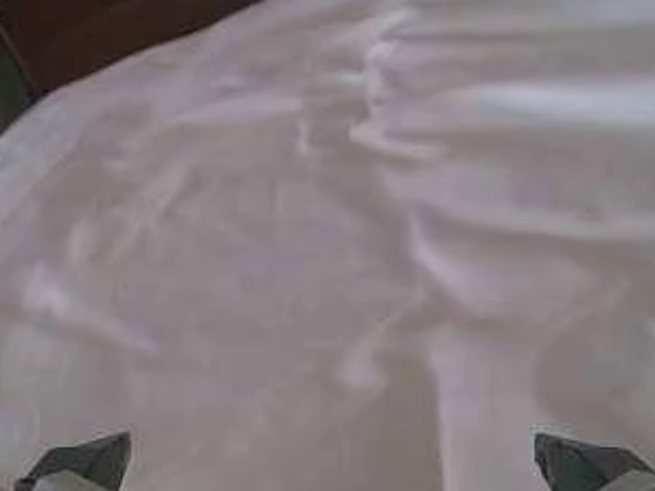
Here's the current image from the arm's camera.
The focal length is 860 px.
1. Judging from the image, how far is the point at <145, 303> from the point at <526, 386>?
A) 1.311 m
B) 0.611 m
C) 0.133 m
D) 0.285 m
D) 0.285 m
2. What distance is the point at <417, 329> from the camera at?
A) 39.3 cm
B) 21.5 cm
A) 39.3 cm
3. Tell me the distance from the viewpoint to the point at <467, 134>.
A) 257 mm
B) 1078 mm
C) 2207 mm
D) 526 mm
D) 526 mm
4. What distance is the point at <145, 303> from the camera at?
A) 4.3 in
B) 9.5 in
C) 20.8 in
C) 20.8 in
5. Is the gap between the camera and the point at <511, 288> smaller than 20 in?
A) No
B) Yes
B) Yes
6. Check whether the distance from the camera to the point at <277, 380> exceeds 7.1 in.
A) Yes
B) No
A) Yes
